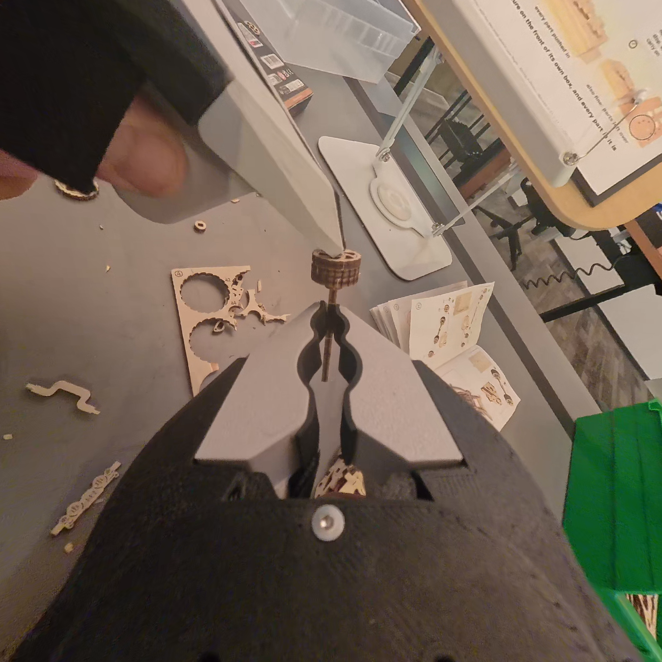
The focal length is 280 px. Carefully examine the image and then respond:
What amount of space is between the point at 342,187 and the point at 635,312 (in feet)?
15.405

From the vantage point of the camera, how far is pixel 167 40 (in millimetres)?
54

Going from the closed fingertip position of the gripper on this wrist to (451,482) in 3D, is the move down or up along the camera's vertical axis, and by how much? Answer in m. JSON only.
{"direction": "down", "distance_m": 0.047}

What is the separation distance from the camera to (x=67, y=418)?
14.1 centimetres

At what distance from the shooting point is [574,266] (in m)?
3.641

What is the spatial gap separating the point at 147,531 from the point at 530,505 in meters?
0.074

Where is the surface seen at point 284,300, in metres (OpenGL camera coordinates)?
(-0.041, 0.027, -0.242)

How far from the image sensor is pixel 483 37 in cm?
23.2

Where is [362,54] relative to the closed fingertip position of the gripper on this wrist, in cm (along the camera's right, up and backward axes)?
(5.4, 45.4, -31.8)

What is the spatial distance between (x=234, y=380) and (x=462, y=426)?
0.066 meters

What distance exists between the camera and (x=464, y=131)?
1.818 metres

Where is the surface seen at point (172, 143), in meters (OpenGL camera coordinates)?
(-0.043, 0.051, -0.075)

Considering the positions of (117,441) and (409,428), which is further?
(117,441)

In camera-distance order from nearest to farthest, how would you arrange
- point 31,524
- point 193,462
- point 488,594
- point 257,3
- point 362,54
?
point 488,594 → point 193,462 → point 31,524 → point 257,3 → point 362,54

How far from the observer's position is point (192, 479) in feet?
0.195

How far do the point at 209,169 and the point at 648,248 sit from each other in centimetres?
172.9

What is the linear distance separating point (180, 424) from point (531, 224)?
174.89 inches

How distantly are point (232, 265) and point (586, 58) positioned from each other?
35.8 cm

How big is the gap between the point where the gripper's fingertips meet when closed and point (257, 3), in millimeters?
492

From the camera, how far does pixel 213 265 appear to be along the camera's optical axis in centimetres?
21.8

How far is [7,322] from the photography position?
14.3cm

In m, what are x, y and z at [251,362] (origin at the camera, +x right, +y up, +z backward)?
(-0.027, -0.010, -0.092)

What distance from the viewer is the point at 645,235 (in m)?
1.177

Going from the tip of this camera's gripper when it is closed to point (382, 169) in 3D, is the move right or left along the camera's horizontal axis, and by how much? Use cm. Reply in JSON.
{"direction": "right", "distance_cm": 7.9}

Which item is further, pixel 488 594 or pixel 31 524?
pixel 31 524

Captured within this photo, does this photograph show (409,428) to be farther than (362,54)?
No

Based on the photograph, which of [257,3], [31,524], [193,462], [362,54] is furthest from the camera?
[362,54]
